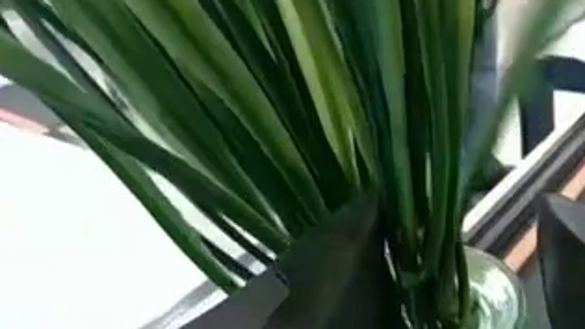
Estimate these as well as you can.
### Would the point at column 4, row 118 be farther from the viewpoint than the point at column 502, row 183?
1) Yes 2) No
1

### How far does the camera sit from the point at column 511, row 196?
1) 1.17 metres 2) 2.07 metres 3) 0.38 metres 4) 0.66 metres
3

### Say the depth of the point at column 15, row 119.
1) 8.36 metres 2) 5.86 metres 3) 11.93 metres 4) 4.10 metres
4

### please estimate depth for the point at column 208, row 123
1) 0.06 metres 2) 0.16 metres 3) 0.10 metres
3

